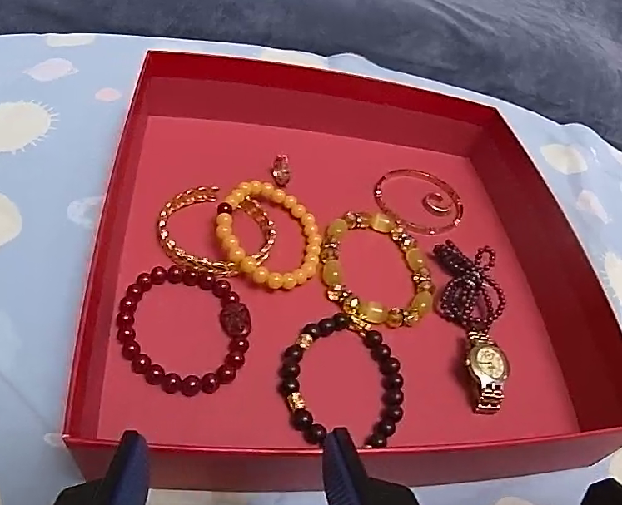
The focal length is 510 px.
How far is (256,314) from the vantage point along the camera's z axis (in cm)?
23.4

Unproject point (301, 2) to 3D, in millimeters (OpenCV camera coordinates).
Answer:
(-4, -414, 777)

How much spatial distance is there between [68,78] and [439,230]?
0.938 ft

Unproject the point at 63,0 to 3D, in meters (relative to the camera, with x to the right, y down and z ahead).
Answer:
(-0.380, -0.424, 0.692)

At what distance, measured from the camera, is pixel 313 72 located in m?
0.313

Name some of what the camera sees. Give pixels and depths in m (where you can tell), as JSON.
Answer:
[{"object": "thin gold bangle", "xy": [182, 232]}, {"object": "yellow bead bracelet", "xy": [268, 232]}, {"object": "black bead bracelet", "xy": [340, 378]}, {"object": "small charm", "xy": [279, 166], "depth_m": 0.302}, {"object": "dark red bead bracelet", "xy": [182, 319]}, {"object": "red box", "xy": [546, 239], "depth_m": 0.286}]

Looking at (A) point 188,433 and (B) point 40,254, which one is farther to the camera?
(B) point 40,254

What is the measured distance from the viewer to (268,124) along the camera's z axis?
336 millimetres

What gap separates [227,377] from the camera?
204 millimetres

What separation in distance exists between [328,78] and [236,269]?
0.149 meters

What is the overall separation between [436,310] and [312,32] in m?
0.667

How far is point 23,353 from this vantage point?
0.190 meters

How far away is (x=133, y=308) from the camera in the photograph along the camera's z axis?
0.706 feet

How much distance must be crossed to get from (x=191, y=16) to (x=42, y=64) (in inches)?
18.05

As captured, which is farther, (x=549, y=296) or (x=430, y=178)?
(x=430, y=178)

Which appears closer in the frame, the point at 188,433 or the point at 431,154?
the point at 188,433

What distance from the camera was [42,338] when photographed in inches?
7.78

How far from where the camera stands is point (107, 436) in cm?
17.6
